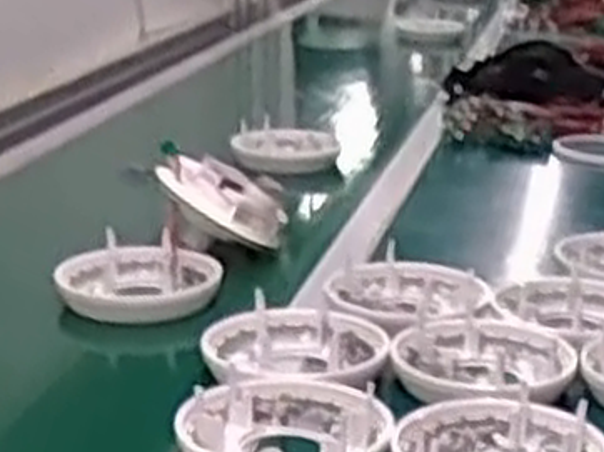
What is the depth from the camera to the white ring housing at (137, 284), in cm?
108.1
